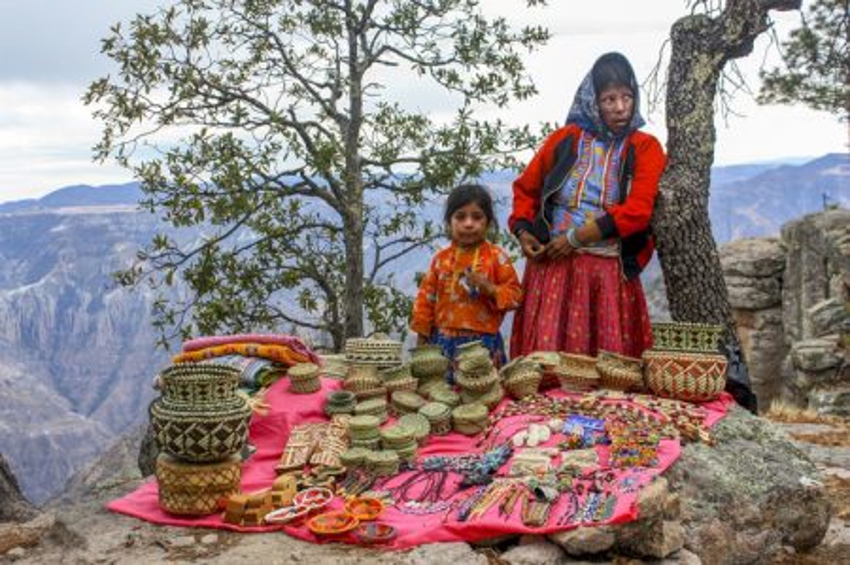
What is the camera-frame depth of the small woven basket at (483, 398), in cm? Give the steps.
Edge pixels: (463, 402), (504, 392)
Real size across the view ≈ 23.7 cm
Size in pixels = √((504 - 463)² + (402 - 392)²) = 42 px
Focal length ≈ 840 px
Depth = focal length · real size / size in pixels = 840 · 23.7 / 42 = 474.0 cm
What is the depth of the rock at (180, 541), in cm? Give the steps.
Edge pixels: (166, 544), (197, 541)
Real size across the view ≈ 12.4 cm
Size in pixels = √((197 - 166)² + (544 - 541)²) = 31 px
Depth = focal length · real size / size in pixels = 840 · 12.4 / 31 = 336.0 cm
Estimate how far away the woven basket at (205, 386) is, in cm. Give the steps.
Edge pixels: (160, 383), (239, 383)
Real size across the view ≈ 34.4 cm
Size in pixels = 239 - 160 = 79 px
Depth = focal length · real size / size in pixels = 840 · 34.4 / 79 = 365.8 cm
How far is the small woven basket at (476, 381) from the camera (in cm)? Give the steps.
Edge pixels: (454, 383), (500, 378)
Real size across the view ≈ 25.7 cm
Size in pixels = √((500 - 454)² + (383 - 378)²) = 46 px
Depth = focal length · real size / size in pixels = 840 · 25.7 / 46 = 469.3 cm
